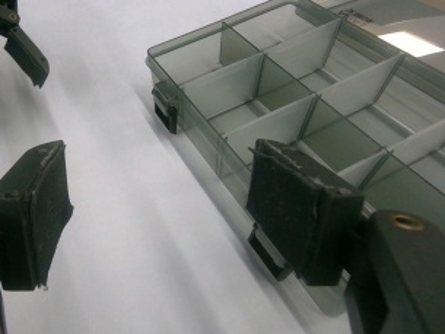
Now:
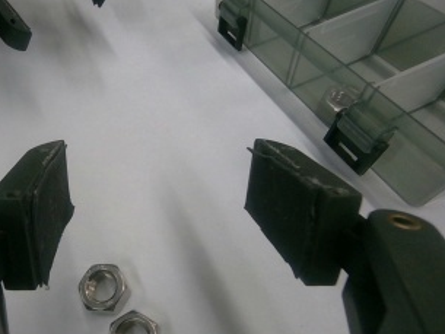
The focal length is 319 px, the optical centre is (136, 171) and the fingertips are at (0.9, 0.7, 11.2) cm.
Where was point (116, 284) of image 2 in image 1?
out of view
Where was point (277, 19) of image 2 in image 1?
[200, 119]
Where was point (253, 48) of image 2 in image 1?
[187, 131]
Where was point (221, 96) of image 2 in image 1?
[155, 185]
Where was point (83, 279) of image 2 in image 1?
out of view
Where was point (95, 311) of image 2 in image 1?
out of view
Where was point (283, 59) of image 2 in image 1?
[210, 152]
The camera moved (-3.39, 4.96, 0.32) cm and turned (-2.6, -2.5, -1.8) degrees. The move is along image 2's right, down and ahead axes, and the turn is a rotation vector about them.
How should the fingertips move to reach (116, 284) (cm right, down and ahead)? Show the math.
Same point in image 1: out of view, so can't triangulate
Estimated depth ≈ 14.4 cm
Right of the camera = (x - centre x) × depth / focal length = (116 - 136) × 14.4 / 319 = -0.9 cm
Down from the camera = (y - centre y) × depth / focal length = (284 - 171) × 14.4 / 319 = 5.1 cm
Offset = (right, down, depth) - fingertips = (-0.9, 5.1, 14.4) - (0.9, 0.7, 11.2) = (-1.8, 4.4, 3.2) cm
If I closed now, would that point be between the fingertips? no
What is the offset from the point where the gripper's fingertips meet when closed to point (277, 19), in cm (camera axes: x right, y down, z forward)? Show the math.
Same point in image 1: (200, 119)
Lens distortion: small
Without the rotation = (200, 119) rotated by (2.6, 2.5, 1.8) degrees = (217, 106)
Parallax in y = 106 - 19 = 87 px
Pixels from centre = 106 - 171 = -65 px
Depth = (focal length × move down - pixels from centre × move ahead) / parallax = (319 × 4.96 - (-65) × 0.32) / 87 = (1582.24 - (-20.8)) / 87 = 1603.04 / 87 = 18.4 cm
Right of the camera = (x - centre x) × depth / focal length = (277 - 136) × 18.4 / 319 = 8.1 cm
Down from the camera = (y - centre y) × depth / focal length = (19 - 171) × 18.4 / 319 = -8.8 cm
Offset = (right, down, depth) - fingertips = (8.1, -8.8, 18.4) - (0.9, 0.7, 11.2) = (7.2, -9.5, 7.2) cm
If I closed now, would that point be between the fingertips? no
